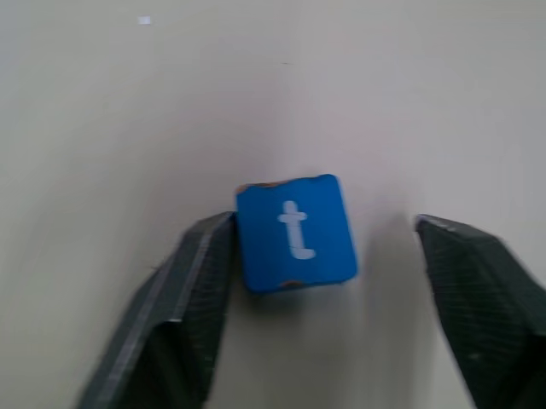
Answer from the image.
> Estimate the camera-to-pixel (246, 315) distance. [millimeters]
~94mm
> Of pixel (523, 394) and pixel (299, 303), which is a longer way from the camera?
Pixel (299, 303)
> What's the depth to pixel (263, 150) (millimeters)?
~116mm
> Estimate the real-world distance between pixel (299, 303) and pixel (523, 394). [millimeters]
~53mm
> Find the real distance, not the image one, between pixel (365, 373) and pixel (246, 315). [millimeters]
~36mm
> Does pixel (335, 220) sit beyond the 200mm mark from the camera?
Nope
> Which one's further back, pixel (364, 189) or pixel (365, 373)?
Pixel (364, 189)
